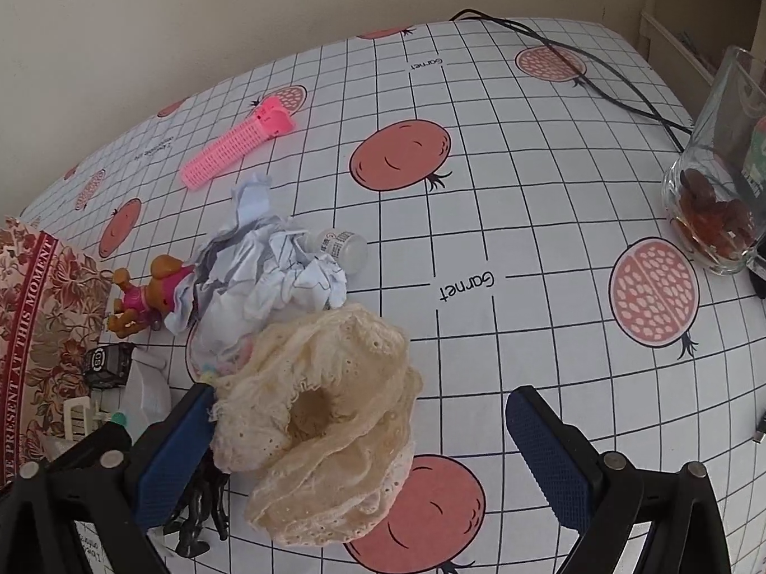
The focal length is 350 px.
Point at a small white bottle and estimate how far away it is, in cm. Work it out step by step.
Location: (346, 246)
Edges: (316, 233), (365, 261)
Apparent span = sqrt((365 - 316)^2 + (261 - 233)^2) = 56 px
Actual span ≈ 3.1 cm
Distance from the camera = focal length * actual span / apparent span = 350 * 3.1 / 56 = 19.4 cm
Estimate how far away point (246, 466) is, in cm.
10.8
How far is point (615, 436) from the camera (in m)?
0.120
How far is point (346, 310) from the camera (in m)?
0.125
